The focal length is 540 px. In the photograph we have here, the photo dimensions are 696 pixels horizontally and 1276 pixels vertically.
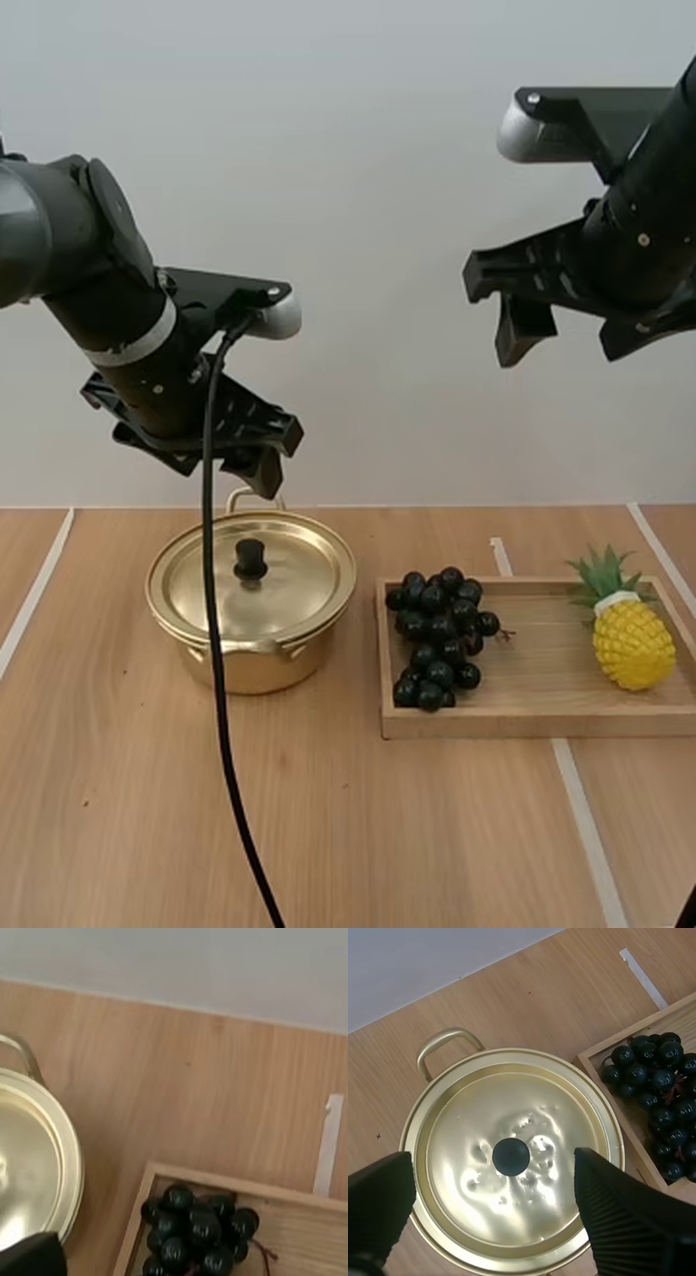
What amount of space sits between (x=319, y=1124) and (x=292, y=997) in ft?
0.344

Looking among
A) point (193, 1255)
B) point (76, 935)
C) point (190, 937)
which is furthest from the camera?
point (76, 935)

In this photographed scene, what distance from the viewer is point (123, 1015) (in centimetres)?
50.1

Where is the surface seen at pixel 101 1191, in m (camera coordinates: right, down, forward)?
(-0.055, 0.070, 0.437)

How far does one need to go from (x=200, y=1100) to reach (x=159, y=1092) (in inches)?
1.39

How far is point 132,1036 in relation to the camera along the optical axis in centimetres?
49.1

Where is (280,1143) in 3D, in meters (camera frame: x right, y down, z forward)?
(0.084, 0.034, 0.425)

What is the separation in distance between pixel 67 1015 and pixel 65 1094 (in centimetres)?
7.9

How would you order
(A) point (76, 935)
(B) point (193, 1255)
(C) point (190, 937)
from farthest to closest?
(A) point (76, 935), (C) point (190, 937), (B) point (193, 1255)

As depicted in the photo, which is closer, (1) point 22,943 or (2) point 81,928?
(2) point 81,928

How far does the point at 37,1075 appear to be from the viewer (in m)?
0.411

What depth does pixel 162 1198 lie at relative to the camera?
15.13 inches

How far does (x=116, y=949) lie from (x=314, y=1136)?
214mm

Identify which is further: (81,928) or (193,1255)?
(81,928)

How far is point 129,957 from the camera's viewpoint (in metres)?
0.448

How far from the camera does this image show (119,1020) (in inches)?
19.66

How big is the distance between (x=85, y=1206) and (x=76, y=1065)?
0.125 metres

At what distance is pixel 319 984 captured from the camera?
40.2cm

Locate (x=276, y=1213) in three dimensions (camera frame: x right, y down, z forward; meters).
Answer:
(0.075, 0.083, 0.394)

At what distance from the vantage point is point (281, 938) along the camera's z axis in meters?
0.368

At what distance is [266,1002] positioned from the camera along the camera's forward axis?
1.469ft

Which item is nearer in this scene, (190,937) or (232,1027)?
(190,937)

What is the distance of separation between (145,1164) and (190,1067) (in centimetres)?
9.2
